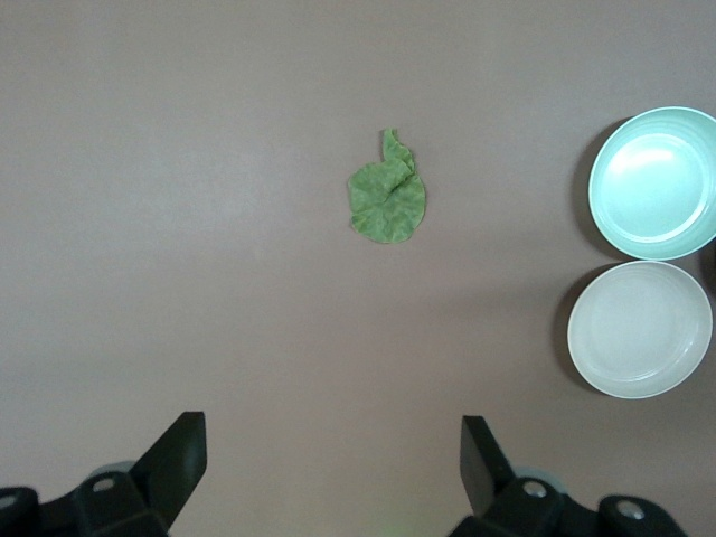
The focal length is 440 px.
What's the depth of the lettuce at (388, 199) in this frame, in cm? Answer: 58.8 centimetres.
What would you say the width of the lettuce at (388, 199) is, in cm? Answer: 10.6 centimetres.
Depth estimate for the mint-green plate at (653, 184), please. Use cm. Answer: 58.0 centimetres.
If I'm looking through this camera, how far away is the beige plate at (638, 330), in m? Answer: 0.613 metres.
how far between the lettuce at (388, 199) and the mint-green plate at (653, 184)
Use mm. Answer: 358 millimetres.
